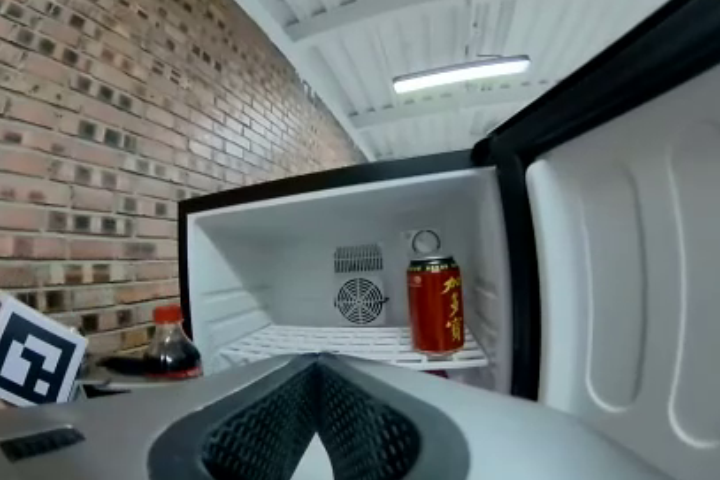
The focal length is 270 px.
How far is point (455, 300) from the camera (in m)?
0.28
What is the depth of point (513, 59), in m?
1.60
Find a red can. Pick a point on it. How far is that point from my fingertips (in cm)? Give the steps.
Where the fingertips would meet: pixel (309, 352), depth ≈ 10.7 cm
Red can: pixel (434, 277), depth ≈ 28.5 cm
Forward = object depth - fingertip depth = 28.5 - 10.7 = 17.8 cm
Right of the fingertips ≈ 12.8 cm
Down from the fingertips ≈ 0.4 cm
Total distance = sqrt(forward^2 + right^2 + down^2) = sqrt(17.8^2 + 12.8^2 + 0.4^2) = 21.9 cm
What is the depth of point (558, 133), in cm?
13.3
